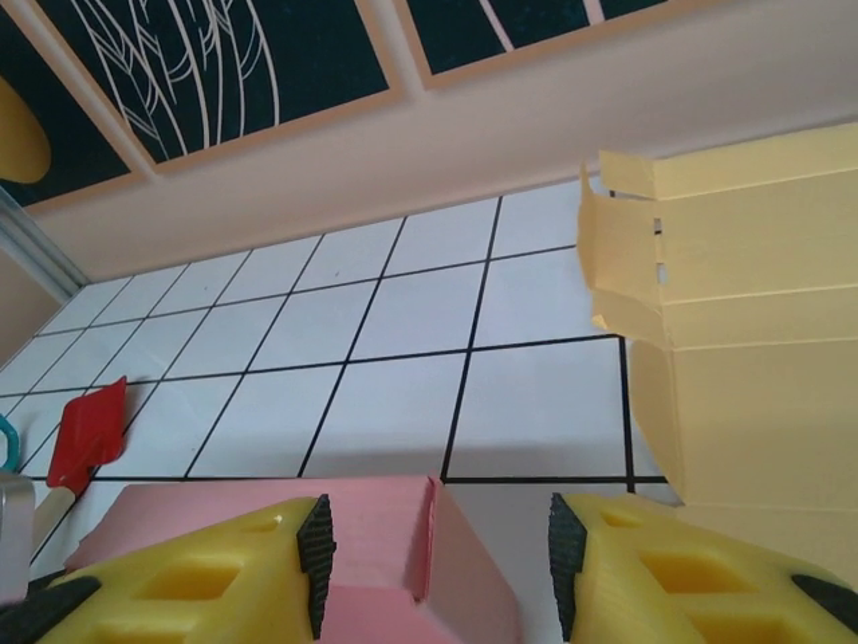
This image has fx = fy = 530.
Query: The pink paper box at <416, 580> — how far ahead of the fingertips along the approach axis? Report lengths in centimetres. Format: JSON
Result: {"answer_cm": 4}
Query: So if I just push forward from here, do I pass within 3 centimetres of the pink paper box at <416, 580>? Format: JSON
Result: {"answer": false}
